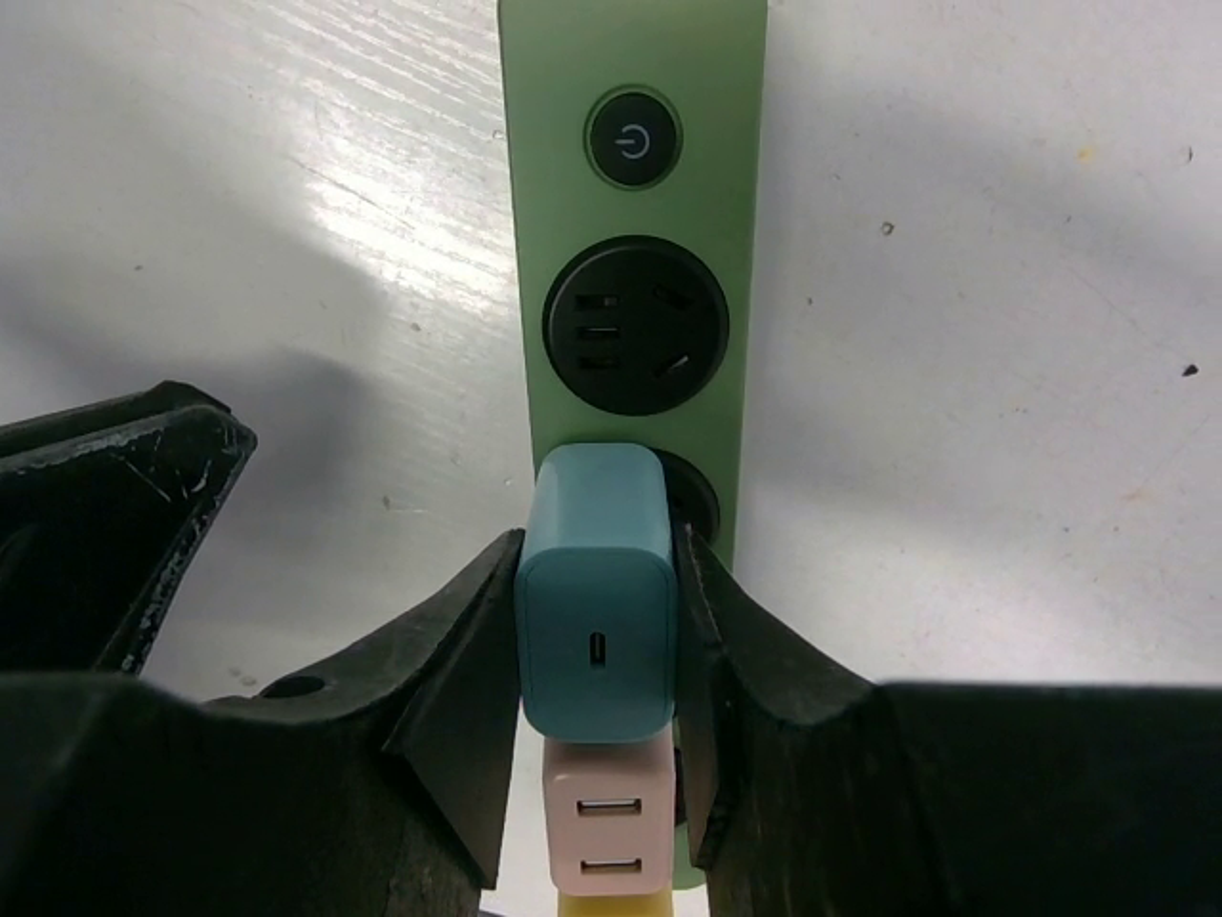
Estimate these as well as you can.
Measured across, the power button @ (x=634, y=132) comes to 0.6 in.
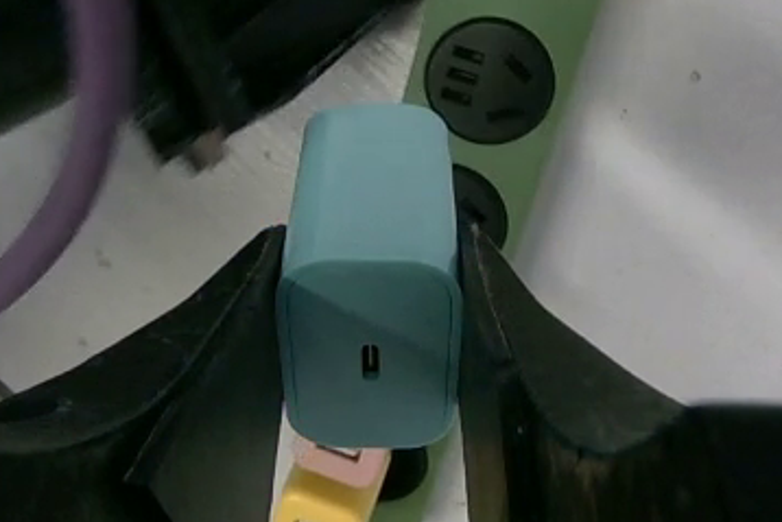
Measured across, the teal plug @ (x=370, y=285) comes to 1.0 in.
